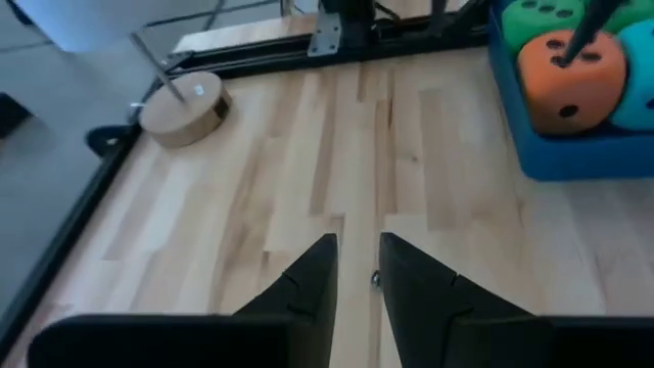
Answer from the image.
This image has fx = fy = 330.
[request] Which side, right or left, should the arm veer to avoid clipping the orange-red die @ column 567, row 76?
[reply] left
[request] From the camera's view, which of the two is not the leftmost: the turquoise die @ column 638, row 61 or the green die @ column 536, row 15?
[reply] the turquoise die
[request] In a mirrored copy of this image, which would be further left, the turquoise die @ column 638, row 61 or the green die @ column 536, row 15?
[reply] the turquoise die
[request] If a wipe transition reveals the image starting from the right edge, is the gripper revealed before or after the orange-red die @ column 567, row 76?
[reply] after
